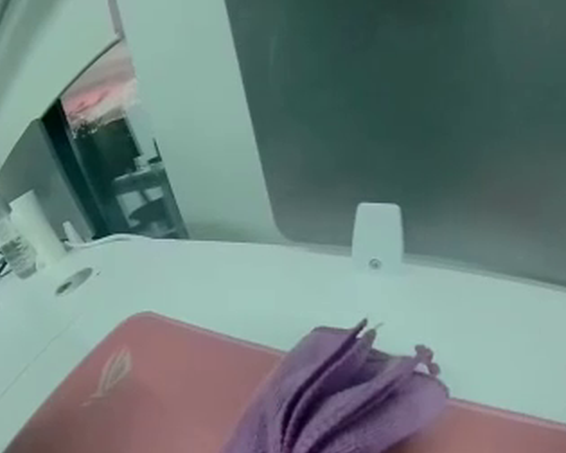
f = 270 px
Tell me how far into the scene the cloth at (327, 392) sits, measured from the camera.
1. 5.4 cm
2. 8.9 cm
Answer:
2.
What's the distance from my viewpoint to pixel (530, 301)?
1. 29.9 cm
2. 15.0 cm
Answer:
2.
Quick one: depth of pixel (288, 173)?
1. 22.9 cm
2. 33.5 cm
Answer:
1.
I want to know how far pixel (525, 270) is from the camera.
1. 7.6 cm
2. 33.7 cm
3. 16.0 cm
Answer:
3.
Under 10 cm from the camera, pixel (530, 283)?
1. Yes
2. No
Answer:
2.
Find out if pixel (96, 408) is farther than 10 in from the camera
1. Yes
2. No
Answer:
2.
